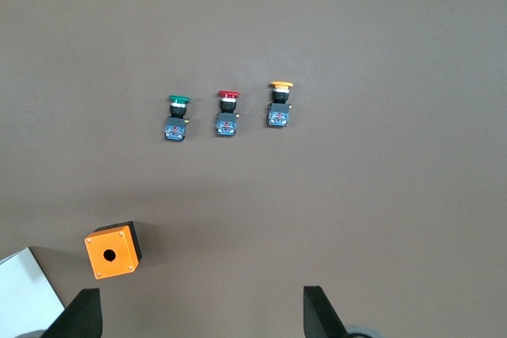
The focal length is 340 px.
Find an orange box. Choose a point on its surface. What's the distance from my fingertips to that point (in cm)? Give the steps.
Where the fingertips would meet: pixel (202, 293), depth: about 16.4 cm
Orange box: pixel (113, 247), depth: about 59.9 cm
Ahead = object depth - fingertip depth = 59.9 - 16.4 = 43.5 cm
Right of the fingertips: about -18.4 cm
Down from the fingertips: about 7.8 cm
Straight-line distance = sqrt(ahead^2 + right^2 + down^2) = sqrt(43.5^2 + (-18.4)^2 + 7.8^2) = 47.9 cm
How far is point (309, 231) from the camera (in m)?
0.66
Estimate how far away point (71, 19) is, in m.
0.61
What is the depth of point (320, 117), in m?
0.63
